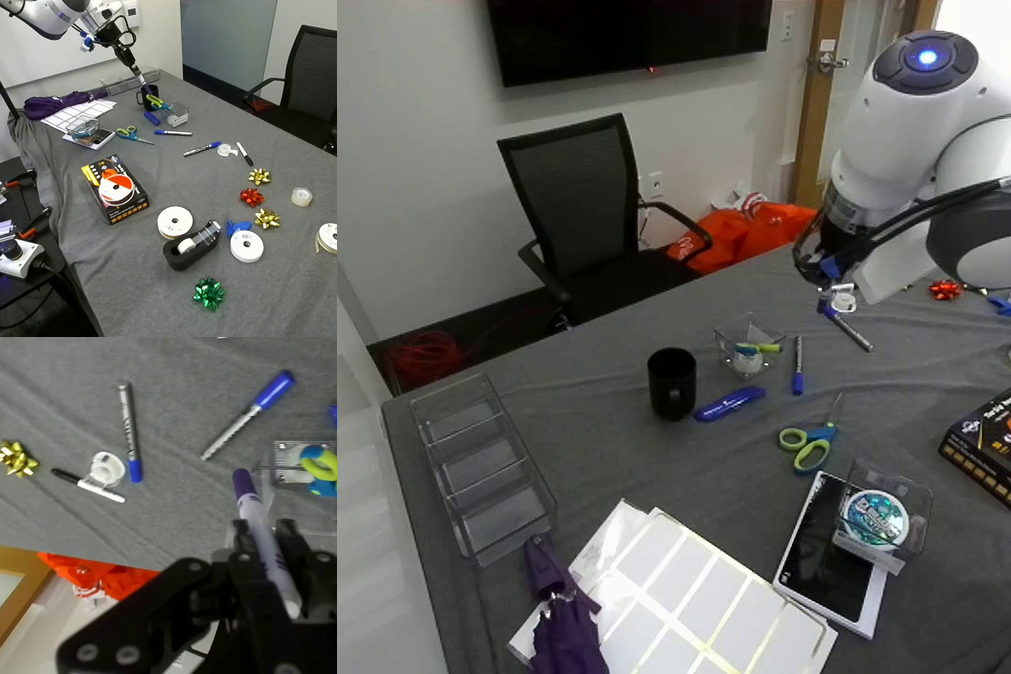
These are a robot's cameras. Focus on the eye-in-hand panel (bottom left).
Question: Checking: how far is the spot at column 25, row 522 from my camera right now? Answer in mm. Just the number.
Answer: 836

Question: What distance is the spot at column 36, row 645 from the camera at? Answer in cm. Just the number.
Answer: 211.0

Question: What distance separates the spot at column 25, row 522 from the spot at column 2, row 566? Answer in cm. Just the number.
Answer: 183.2

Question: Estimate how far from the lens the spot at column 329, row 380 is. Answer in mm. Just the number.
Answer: 359

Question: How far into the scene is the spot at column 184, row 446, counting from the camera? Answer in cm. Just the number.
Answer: 49.9

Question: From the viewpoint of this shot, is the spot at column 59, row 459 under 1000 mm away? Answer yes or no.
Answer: yes

